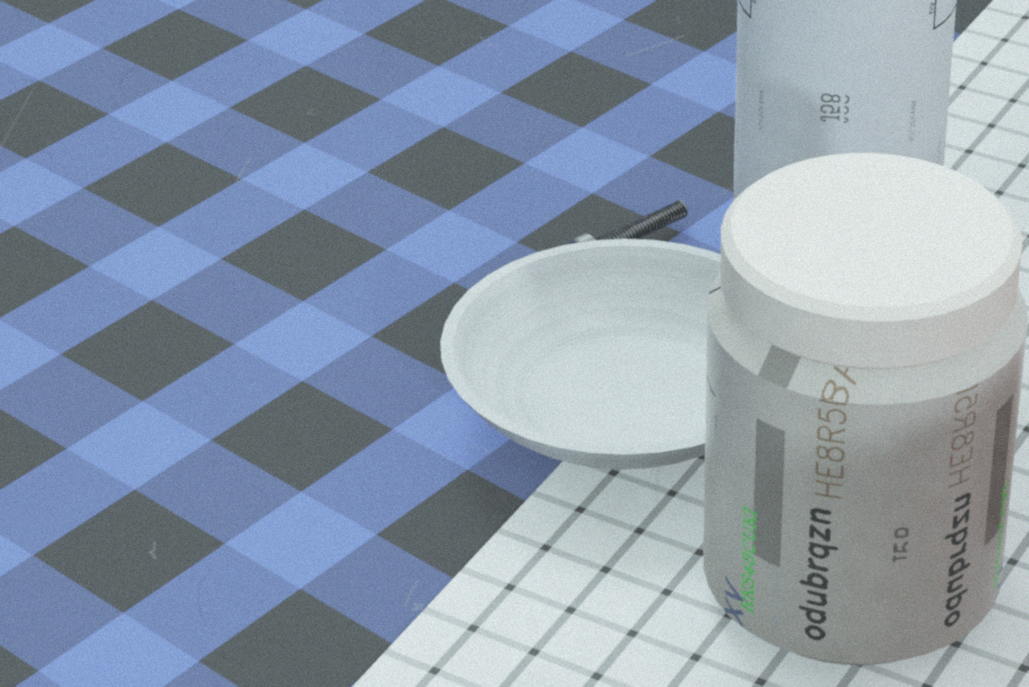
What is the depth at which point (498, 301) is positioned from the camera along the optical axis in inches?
25.85

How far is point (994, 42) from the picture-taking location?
78.5 cm

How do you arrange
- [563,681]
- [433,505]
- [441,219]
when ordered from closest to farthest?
[563,681]
[433,505]
[441,219]

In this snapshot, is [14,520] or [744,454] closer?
[744,454]

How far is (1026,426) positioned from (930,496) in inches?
4.15

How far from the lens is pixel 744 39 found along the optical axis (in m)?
0.644

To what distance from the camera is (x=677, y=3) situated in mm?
811

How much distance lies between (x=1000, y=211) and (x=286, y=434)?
7.51 inches

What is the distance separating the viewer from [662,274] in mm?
667

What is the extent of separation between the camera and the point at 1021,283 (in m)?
0.684

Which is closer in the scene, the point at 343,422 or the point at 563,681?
the point at 563,681

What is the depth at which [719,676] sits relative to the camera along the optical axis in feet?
1.865

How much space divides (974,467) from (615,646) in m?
0.090

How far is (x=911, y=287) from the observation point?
519 mm

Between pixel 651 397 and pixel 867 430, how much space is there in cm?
12.2

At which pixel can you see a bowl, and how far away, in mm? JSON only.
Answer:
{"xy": [590, 351], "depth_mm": 658}

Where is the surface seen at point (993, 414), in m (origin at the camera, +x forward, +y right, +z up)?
(0.536, 0.096, -0.014)

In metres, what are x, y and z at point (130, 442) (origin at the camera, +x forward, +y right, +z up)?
(0.642, -0.092, -0.024)
